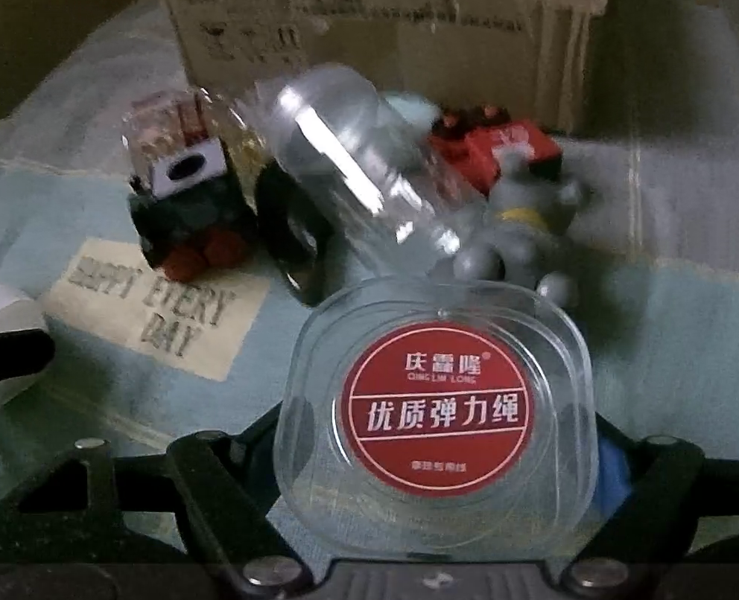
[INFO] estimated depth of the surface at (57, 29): 22 inches
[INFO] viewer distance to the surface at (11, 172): 12 inches
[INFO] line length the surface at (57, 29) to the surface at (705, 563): 30 inches
